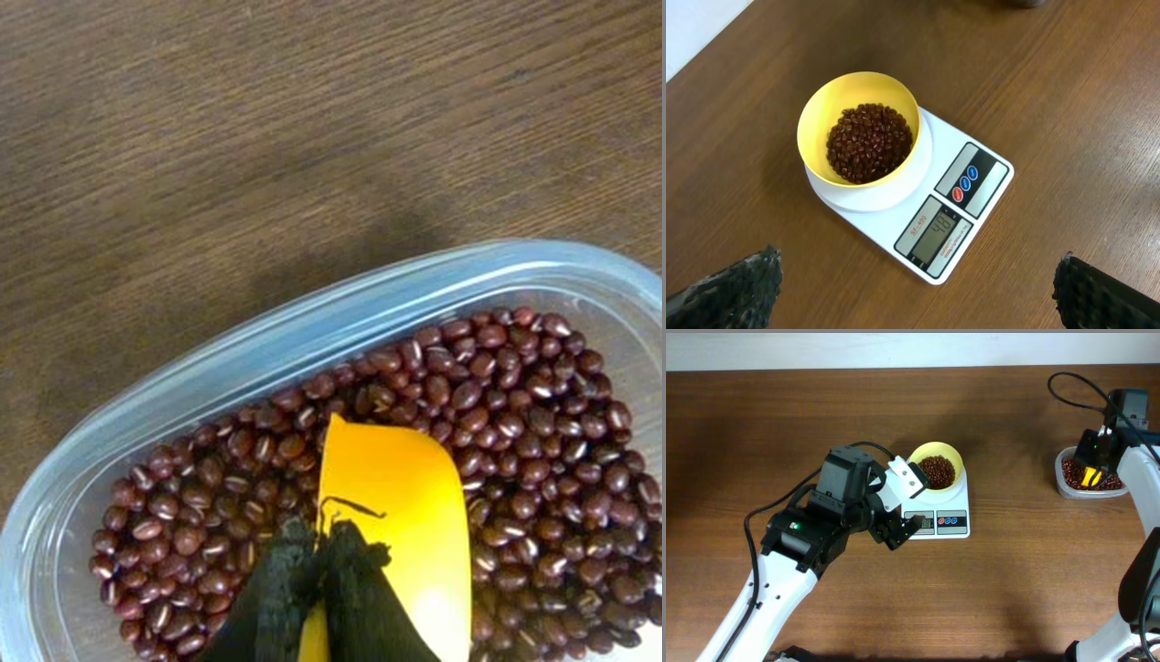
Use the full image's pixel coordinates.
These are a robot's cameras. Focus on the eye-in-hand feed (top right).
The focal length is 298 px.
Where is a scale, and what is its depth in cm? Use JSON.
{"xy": [940, 215], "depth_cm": 31.2}
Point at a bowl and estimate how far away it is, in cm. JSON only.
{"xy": [864, 137], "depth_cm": 31.3}
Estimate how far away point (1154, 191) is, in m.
0.316
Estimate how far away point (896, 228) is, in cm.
30.8
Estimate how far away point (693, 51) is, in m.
0.440
